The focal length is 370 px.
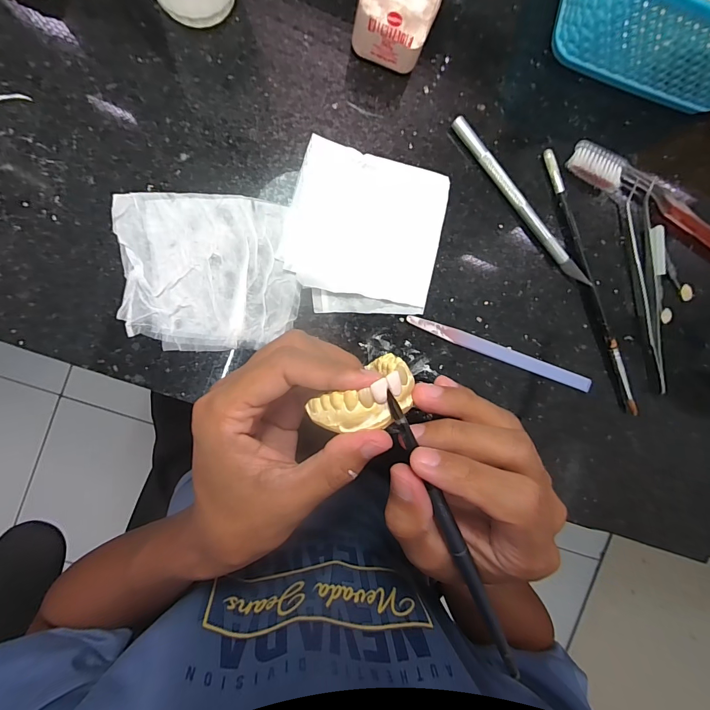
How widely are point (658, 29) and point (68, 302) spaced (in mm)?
367

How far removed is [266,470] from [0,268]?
0.628ft

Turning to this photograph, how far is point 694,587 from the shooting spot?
0.900 meters

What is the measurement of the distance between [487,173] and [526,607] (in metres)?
0.341

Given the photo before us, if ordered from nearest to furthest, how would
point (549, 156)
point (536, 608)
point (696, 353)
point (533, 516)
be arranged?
1. point (533, 516)
2. point (549, 156)
3. point (696, 353)
4. point (536, 608)

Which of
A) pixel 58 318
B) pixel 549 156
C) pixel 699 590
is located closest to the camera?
pixel 58 318

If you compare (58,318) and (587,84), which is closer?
(58,318)

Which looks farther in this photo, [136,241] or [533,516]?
[136,241]

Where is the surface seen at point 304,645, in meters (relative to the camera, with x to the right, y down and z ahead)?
(-0.033, 0.192, 0.246)

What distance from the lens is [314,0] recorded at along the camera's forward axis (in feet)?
0.731

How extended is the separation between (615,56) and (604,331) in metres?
0.170

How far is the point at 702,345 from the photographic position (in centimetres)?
27.2

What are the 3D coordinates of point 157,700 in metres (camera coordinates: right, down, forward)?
(-0.110, 0.192, 0.207)

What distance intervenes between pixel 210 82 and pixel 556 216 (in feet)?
0.764

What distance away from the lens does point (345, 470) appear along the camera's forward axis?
0.161 meters

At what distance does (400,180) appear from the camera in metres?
0.229

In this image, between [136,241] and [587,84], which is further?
[587,84]

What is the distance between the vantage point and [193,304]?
224 mm

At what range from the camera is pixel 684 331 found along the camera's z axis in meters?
0.268

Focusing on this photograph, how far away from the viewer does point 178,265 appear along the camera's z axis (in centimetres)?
22.1

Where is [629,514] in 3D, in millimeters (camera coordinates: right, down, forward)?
(200, 116, 271)

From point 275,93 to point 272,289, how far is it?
0.117 meters

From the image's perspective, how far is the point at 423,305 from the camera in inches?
9.33
